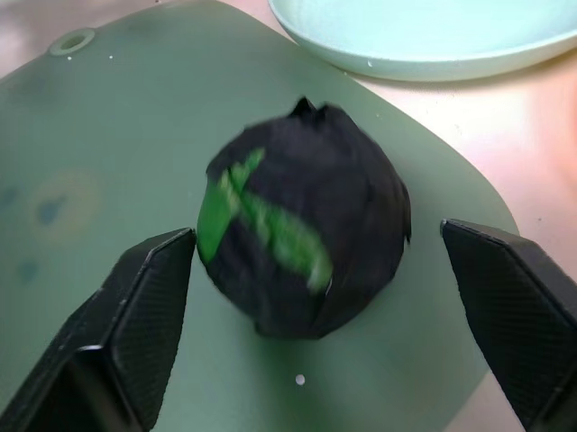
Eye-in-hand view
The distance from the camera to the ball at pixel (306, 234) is 79 millimetres.
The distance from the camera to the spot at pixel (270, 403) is 107 millimetres.
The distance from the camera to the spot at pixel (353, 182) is 86 millimetres.
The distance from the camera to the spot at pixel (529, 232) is 125 millimetres.
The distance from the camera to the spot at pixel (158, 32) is 258 millimetres.
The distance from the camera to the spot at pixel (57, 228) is 170 millimetres.
